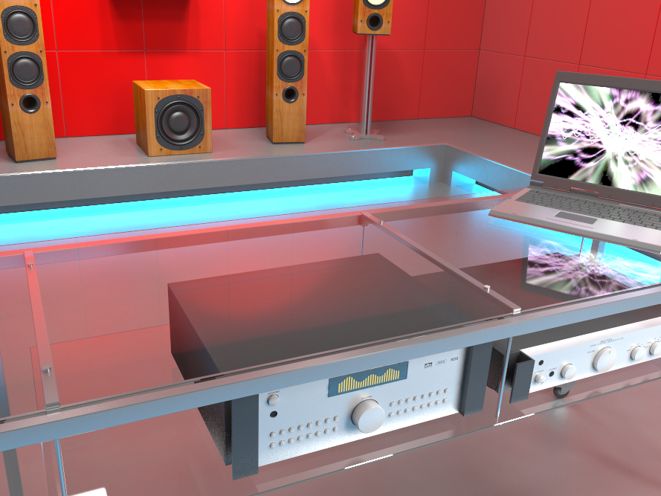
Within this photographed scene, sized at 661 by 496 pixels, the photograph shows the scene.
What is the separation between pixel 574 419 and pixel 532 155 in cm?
239

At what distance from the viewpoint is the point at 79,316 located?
929 millimetres

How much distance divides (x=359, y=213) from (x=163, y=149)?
244 centimetres

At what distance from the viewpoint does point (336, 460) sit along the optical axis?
0.98 m

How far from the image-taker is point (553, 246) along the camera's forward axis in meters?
1.28

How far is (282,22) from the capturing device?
12.3ft

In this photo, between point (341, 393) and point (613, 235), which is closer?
point (341, 393)

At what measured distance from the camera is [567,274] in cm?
116

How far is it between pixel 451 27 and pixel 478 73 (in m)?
0.43

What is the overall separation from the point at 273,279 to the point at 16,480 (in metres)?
0.72

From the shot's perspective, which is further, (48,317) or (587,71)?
(587,71)

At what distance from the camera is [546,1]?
14.3 feet

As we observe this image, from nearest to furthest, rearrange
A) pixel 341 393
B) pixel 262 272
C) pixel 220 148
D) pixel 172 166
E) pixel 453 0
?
pixel 341 393, pixel 262 272, pixel 172 166, pixel 220 148, pixel 453 0

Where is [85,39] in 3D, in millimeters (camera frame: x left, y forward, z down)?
(1416, 3795, -1209)

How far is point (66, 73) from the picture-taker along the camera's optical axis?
150 inches

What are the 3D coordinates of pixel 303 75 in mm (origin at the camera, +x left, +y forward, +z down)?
(158, 3889, -1016)

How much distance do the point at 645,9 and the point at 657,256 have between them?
304cm

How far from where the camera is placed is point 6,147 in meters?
3.48

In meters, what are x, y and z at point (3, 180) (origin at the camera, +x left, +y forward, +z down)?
(1.57, 3.13, -0.32)

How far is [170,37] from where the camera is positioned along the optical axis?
4.00m

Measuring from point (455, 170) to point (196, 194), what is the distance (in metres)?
1.61

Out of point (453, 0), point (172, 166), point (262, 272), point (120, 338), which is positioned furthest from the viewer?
point (453, 0)
